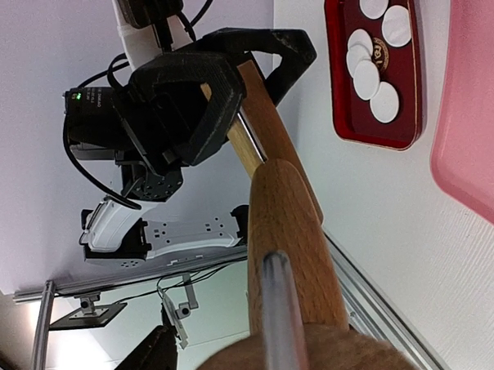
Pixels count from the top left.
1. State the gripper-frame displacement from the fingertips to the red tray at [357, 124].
0.15 meters right; 0.01 meters up; 0.34 meters forward
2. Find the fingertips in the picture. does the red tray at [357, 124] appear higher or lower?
higher
